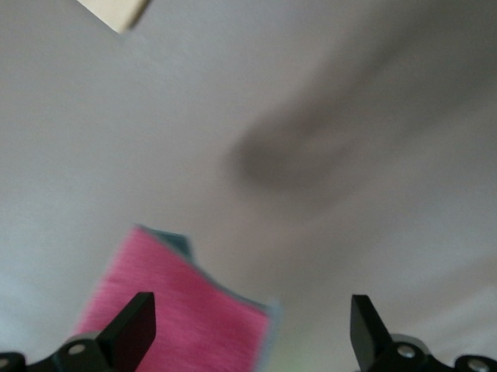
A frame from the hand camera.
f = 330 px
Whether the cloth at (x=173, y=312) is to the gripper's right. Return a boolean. false
